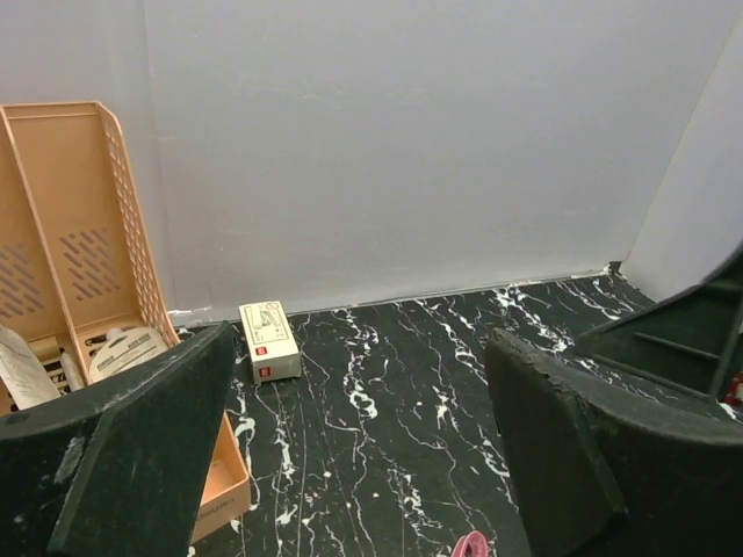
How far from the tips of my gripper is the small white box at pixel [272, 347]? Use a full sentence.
The distance separating the small white box at pixel [272, 347] from the fingertips is 39 centimeters.
